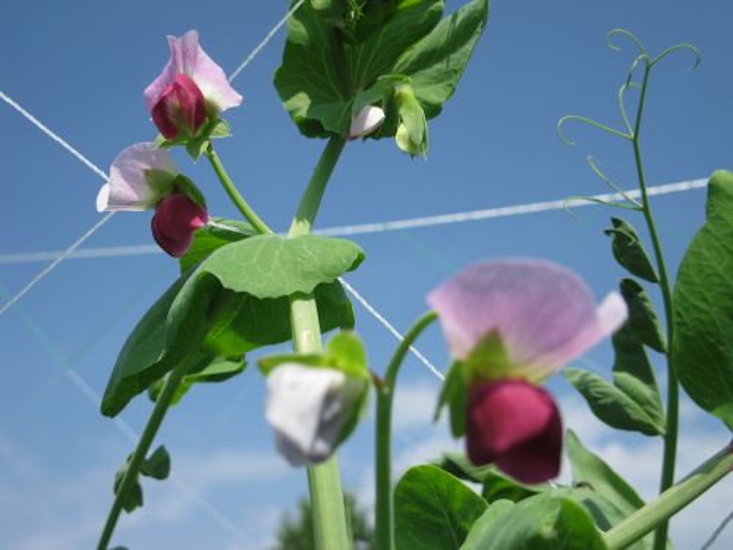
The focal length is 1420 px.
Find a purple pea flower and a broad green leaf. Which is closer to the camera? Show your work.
Purple pea flower: pixel (519, 354), depth ≈ 21.1 cm
Broad green leaf: pixel (160, 341), depth ≈ 38.4 cm
Comparison: 21.1 < 38.4
Answer: purple pea flower
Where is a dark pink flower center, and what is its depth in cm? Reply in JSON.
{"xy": [515, 430], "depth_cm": 20.8}
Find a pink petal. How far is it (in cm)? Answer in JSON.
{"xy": [522, 313], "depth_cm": 20.7}
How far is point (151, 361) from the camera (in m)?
0.375
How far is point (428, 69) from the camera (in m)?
0.450
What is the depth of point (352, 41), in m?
0.427
